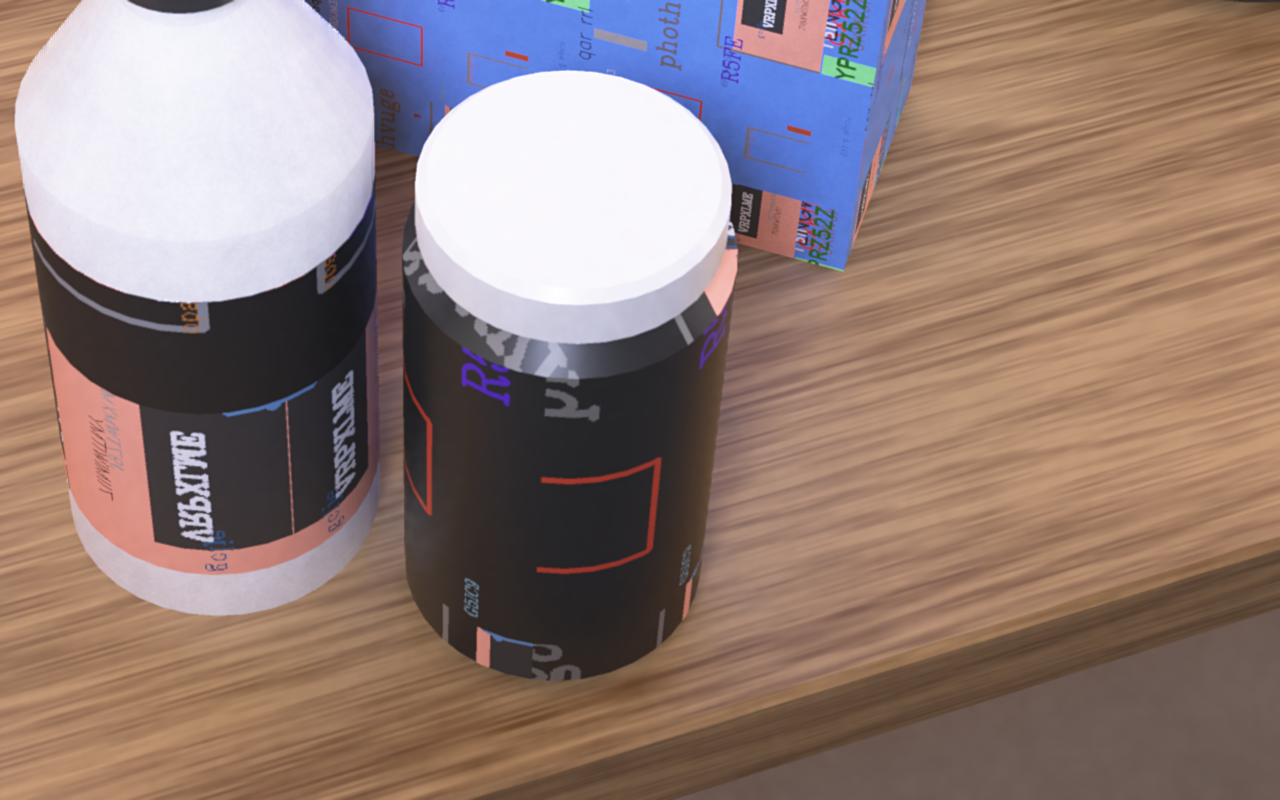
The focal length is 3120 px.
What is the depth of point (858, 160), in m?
0.702
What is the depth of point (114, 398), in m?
0.611
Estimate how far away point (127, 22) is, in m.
0.558
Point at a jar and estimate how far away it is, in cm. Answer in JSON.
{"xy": [563, 370], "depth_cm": 57.2}
